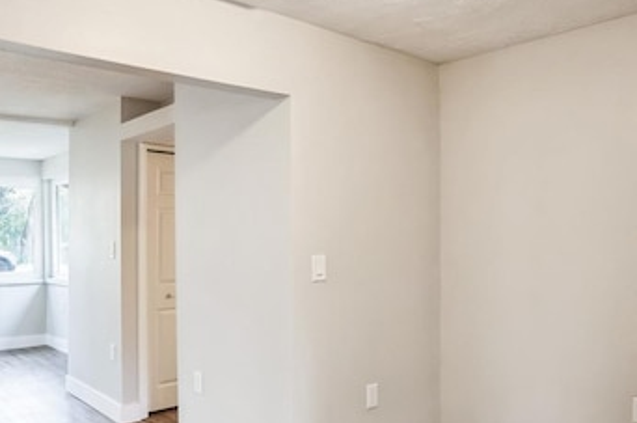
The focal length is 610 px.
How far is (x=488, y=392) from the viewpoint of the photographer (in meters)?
3.44

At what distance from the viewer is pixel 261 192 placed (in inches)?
124

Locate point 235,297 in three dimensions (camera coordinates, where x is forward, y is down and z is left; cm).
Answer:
(334, 47, 44)

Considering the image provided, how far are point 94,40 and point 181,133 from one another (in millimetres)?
1426

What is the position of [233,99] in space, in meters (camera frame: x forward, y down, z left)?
(3.33, -0.59, 0.45)

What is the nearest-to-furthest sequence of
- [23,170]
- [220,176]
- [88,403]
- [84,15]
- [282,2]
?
[84,15]
[282,2]
[220,176]
[88,403]
[23,170]

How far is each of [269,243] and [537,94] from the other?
164 centimetres

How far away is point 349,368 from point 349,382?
80mm

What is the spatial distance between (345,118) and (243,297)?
1094 mm

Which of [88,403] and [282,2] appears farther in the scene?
[88,403]

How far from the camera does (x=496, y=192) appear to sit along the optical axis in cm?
343

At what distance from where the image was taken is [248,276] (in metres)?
3.25

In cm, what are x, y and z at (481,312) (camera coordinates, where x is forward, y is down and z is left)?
(349, 59, -95)

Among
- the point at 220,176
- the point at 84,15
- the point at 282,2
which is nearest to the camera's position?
the point at 84,15

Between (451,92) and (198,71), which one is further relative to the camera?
(451,92)

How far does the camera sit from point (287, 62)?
3.00 m

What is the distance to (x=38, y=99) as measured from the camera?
4.72 metres

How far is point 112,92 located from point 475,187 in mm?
2676

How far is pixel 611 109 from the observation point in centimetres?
295

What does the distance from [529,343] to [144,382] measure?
9.60 ft

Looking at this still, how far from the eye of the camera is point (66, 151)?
7.30 m

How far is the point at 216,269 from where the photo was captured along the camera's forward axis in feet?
11.4

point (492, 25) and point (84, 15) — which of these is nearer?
point (84, 15)
